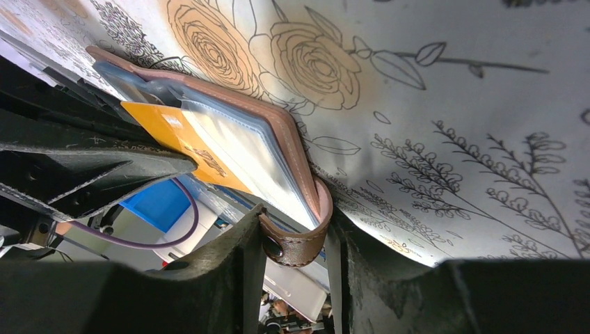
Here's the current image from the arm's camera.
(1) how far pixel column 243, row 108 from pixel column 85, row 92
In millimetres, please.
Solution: 389
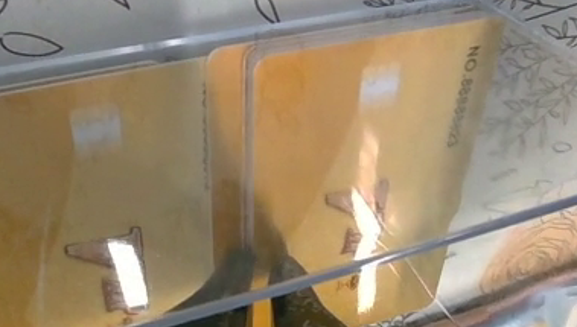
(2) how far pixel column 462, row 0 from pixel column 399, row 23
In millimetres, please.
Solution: 15
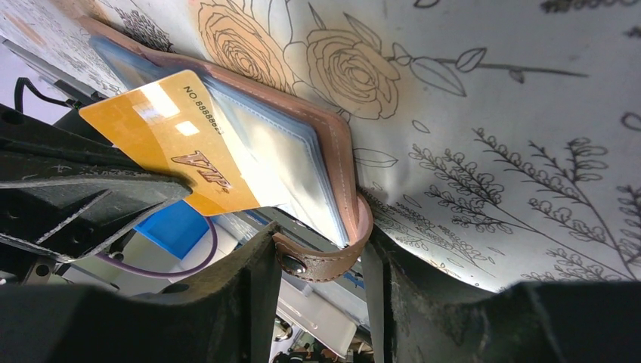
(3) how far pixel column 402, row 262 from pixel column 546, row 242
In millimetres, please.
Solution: 36
